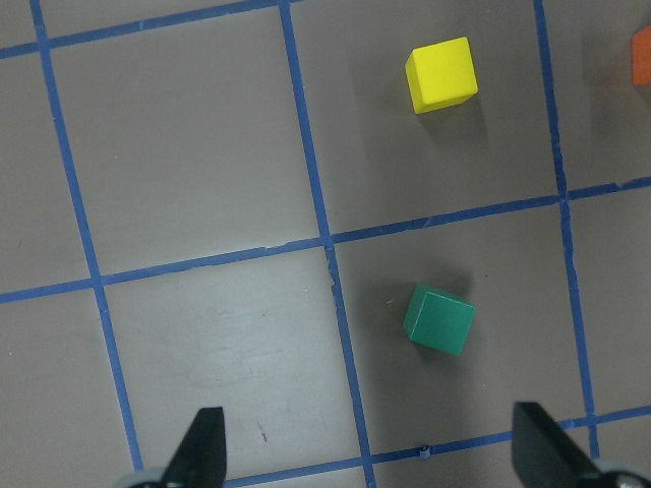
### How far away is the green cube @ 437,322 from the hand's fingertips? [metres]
0.288 m

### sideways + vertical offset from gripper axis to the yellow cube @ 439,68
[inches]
3.4 in right, 7.3 in up

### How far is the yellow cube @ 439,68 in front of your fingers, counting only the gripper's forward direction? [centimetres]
27.5 cm

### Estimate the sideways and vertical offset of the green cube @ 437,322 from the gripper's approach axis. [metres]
0.089 m right, 0.043 m down

